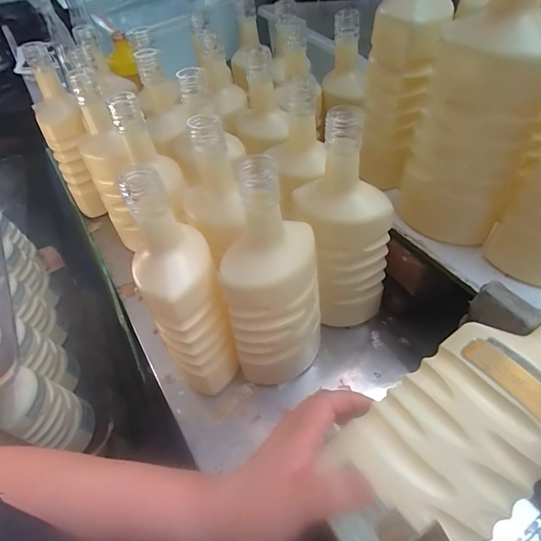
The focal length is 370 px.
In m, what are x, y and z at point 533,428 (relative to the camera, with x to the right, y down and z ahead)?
(0.160, 0.096, 0.222)

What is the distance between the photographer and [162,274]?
293 millimetres

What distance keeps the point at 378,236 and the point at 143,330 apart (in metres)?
0.320

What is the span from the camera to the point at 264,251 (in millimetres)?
295

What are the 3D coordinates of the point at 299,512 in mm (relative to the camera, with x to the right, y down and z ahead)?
(19, 153, 231)

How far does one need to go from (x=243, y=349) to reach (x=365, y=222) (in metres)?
0.169

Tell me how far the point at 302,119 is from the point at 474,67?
152 millimetres

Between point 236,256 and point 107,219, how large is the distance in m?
0.407

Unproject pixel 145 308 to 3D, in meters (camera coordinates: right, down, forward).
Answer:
(-0.171, 0.053, 0.502)

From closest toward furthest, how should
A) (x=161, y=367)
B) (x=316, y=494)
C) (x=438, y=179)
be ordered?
(x=316, y=494) → (x=438, y=179) → (x=161, y=367)

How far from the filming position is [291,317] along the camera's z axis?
334 millimetres

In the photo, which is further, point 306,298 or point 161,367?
point 161,367

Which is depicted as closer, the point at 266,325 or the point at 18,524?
the point at 18,524

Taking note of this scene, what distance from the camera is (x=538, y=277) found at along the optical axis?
316 mm

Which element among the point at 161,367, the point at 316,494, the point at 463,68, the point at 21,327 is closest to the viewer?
the point at 316,494

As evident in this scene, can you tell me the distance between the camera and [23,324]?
0.628m

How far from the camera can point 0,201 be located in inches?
40.85

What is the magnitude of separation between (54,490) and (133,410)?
59.2 centimetres

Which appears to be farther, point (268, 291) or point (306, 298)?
point (306, 298)

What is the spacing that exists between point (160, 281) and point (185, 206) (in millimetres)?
110

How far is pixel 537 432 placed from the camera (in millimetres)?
221

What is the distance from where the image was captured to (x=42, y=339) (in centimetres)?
65.3

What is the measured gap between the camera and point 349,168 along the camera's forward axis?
32.1 cm
